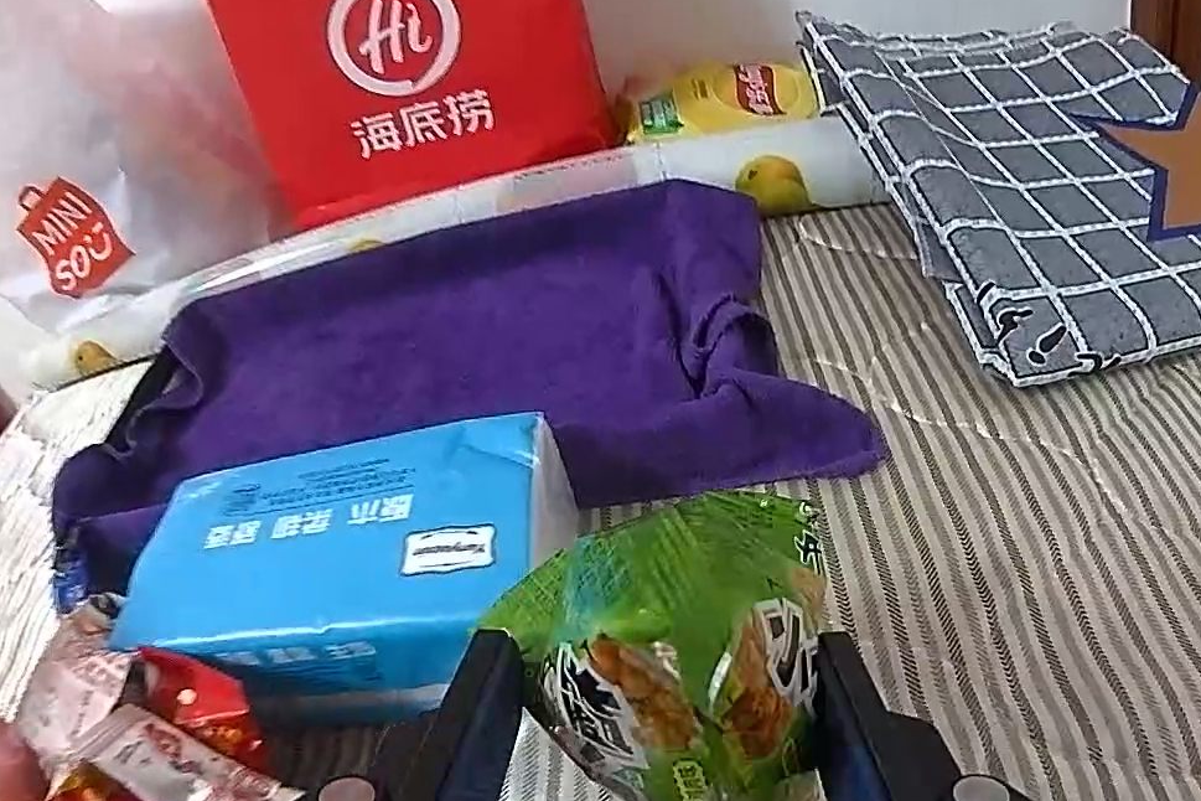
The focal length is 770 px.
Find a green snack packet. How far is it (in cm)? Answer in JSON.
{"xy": [669, 634], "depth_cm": 9.9}
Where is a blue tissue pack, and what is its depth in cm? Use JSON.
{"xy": [338, 578], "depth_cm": 20.6}
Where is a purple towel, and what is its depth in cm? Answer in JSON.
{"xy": [607, 315], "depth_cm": 38.0}
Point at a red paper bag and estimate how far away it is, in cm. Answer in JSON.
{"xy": [394, 1], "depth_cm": 37.3}
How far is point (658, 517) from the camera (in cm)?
12.1
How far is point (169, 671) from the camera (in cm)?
19.0
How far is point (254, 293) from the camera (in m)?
0.429
